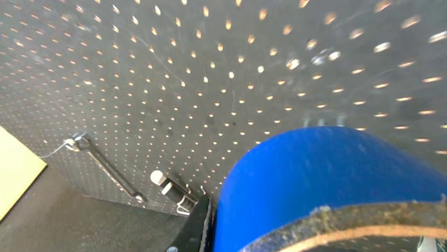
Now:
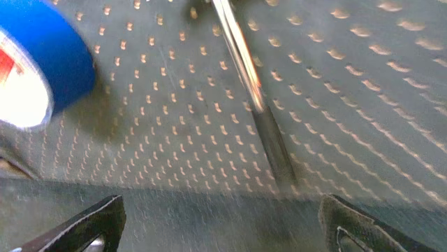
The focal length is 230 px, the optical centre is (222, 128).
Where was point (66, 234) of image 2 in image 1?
on the gripper
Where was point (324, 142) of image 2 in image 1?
out of view
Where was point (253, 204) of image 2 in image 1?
out of view
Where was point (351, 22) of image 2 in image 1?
out of view
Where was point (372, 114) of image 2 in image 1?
out of view
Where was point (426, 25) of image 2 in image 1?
out of view
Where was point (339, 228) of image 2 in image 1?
on the gripper
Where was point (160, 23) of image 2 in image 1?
out of view
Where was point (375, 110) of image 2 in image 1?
out of view
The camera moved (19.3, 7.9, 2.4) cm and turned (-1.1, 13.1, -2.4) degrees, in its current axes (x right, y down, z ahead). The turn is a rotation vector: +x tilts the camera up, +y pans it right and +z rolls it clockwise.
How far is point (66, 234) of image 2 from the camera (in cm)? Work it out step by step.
Match in image 1: it moves with the camera, so can't triangulate
Estimated depth ≈ 6.6 cm
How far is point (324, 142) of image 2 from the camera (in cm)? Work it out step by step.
Match in image 1: out of view, so can't triangulate
Estimated depth ≈ 19.6 cm
